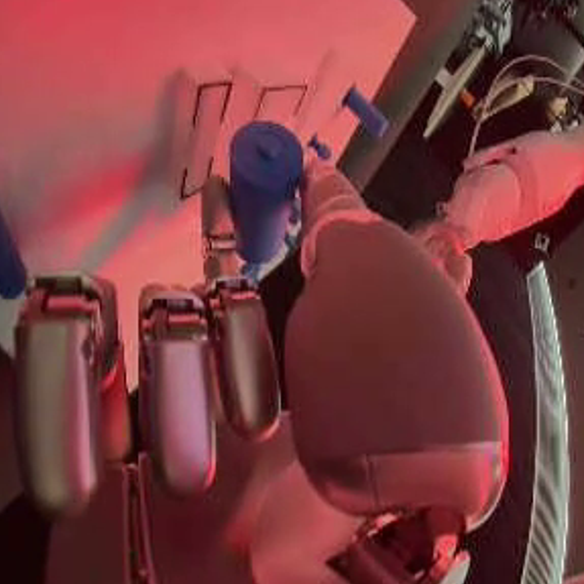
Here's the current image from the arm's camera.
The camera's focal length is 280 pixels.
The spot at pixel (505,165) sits 0.33 m from the camera.
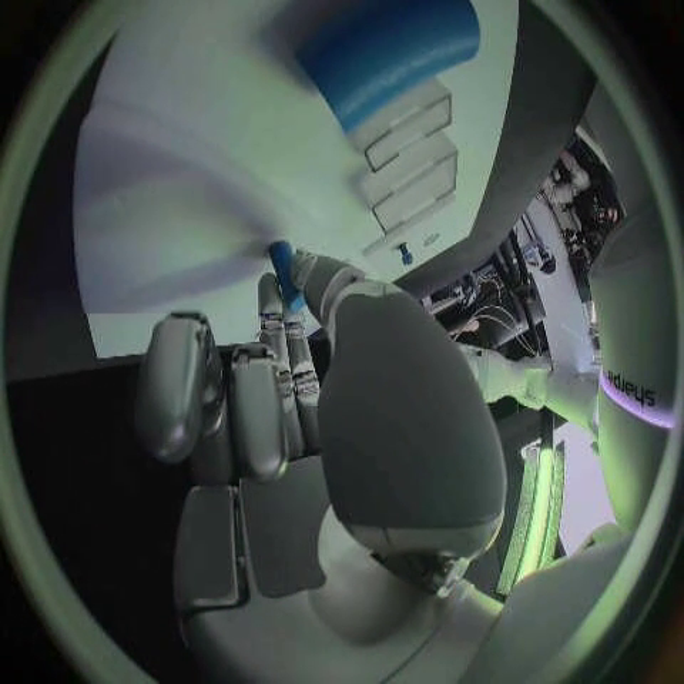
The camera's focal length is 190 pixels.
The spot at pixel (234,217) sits 0.10 m from the camera.
